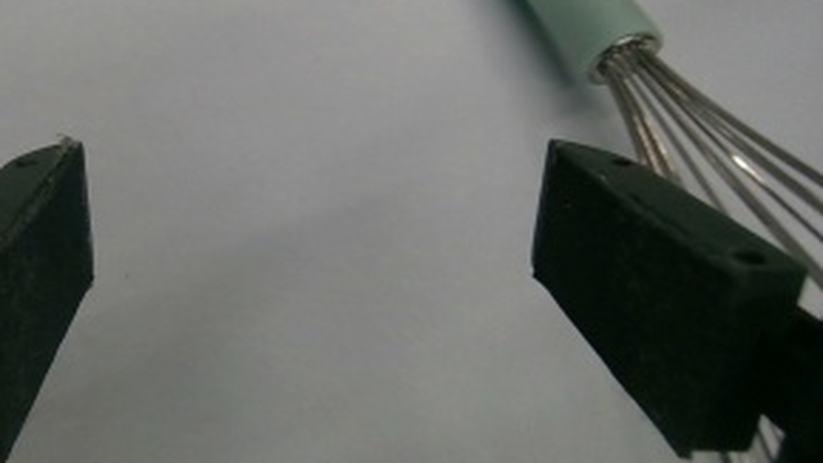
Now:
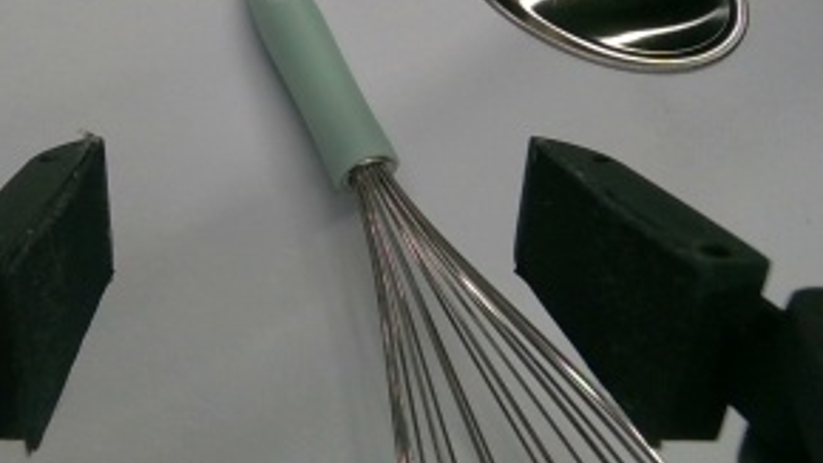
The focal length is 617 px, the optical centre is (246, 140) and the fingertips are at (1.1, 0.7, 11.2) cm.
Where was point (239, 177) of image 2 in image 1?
[441, 73]
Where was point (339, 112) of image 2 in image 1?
out of view
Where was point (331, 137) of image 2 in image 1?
[571, 20]
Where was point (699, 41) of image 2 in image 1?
out of view
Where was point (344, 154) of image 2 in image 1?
[592, 36]
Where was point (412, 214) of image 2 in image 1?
[686, 93]
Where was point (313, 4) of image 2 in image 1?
out of view
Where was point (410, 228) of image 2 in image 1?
[681, 108]
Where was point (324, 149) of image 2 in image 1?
[561, 33]
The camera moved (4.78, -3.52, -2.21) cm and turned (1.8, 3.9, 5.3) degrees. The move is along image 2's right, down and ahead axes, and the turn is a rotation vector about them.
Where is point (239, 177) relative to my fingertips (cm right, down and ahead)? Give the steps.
In image 1: (441, 73)
Lens distortion: small
With the camera's turn undone = (441, 73) rotated by (-1.8, -3.9, -5.3) degrees = (389, 78)
Disparity in x = 389 - 239 = 150 px
Pixels from centre = 389 - 246 = 143 px
Depth = (focal length · move right - pixels from centre · move ahead) / disparity = (617 · 4.78 - 143 · (-2.21)) / 150 = (2949.26 - (-316.03)) / 150 = 3265.29 / 150 = 21.8 cm
Right of the camera = (x - centre x) · depth / focal length = (239 - 246) · 21.8 / 617 = -0.2 cm
Down from the camera = (y - centre y) · depth / focal length = (177 - 140) · 21.8 / 617 = 1.3 cm
From the fingertips = (right, down, depth) - fingertips = (-0.2, 1.3, 21.8) - (1.1, 0.7, 11.2) = (-1.3, 0.6, 10.6) cm
Between the fingers? no
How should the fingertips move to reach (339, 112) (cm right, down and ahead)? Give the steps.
In image 1: out of view, so can't triangulate
Depth by eye ≈ 19.9 cm
Right of the camera = (x - centre x) · depth / focal length = (339 - 246) · 19.9 / 617 = 3.0 cm
Down from the camera = (y - centre y) · depth / focal length = (112 - 140) · 19.9 / 617 = -0.9 cm
From the fingertips = (right, down, depth) - fingertips = (3.0, -0.9, 19.9) - (1.1, 0.7, 11.2) = (1.9, -1.6, 8.7) cm
Between the fingers? no
